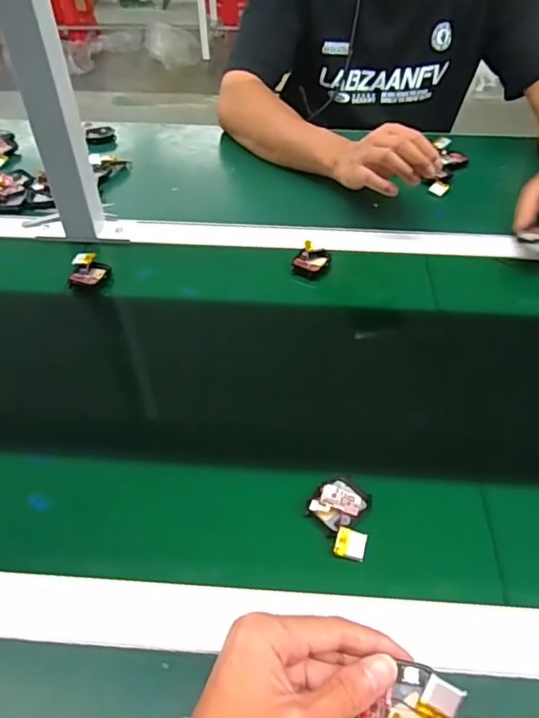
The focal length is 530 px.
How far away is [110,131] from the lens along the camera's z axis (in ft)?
2.725

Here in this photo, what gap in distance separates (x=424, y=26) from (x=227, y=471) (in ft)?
2.502

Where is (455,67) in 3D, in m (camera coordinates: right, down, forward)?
(0.301, -0.472, 0.856)

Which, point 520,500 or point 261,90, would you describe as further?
point 261,90

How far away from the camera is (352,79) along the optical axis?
88.0 cm

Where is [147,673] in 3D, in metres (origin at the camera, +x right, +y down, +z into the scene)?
(-0.076, 0.196, 0.329)

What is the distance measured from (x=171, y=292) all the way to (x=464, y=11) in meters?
0.638

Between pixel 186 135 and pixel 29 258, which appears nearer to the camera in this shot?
pixel 29 258

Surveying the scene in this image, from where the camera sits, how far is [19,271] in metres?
0.643

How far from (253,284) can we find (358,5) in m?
0.527

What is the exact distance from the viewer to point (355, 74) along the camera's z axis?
0.877 meters

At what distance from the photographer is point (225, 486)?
48.4 centimetres

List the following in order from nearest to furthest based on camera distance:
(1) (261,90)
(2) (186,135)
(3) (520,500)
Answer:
(3) (520,500) → (1) (261,90) → (2) (186,135)

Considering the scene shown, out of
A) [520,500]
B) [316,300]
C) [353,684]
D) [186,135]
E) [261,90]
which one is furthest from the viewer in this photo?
[186,135]

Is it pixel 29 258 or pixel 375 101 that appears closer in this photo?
pixel 29 258

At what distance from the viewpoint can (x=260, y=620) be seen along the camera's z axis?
11.22 inches

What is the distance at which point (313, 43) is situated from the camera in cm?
85.8

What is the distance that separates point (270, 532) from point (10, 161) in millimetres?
652

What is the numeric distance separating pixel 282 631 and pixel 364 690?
0.167 ft

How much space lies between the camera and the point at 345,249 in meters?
0.622

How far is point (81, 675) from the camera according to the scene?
331 mm

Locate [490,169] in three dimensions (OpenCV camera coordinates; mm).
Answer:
(342, -294, 820)

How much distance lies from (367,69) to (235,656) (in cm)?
89.1
